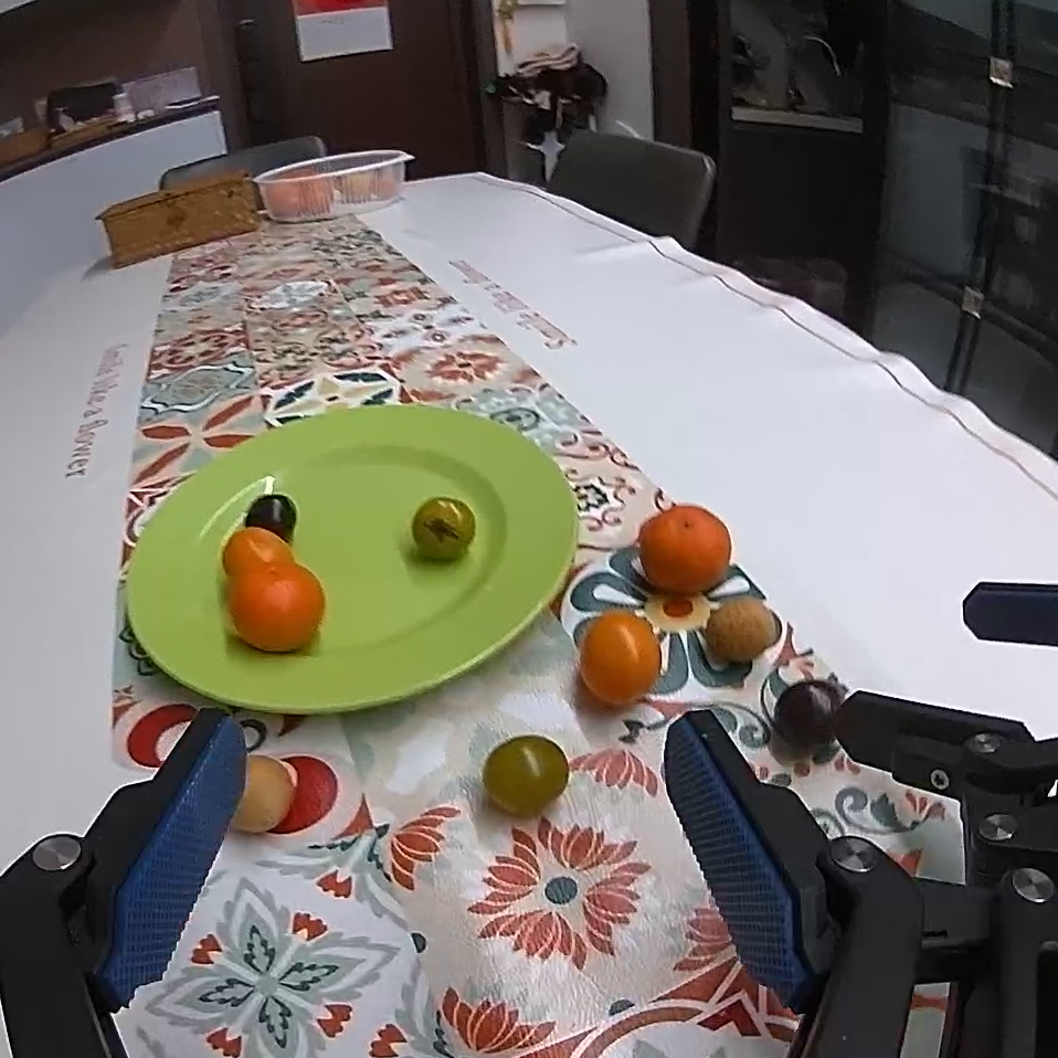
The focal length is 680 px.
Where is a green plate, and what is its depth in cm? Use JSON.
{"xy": [404, 625], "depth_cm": 28.7}
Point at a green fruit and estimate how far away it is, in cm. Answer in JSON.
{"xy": [527, 769], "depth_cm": 20.9}
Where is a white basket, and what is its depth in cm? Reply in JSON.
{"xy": [361, 181], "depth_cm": 98.6}
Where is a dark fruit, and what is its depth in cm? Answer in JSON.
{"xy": [808, 705], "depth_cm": 21.7}
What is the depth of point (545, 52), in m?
1.896
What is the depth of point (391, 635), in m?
0.283
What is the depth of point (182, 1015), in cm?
16.6
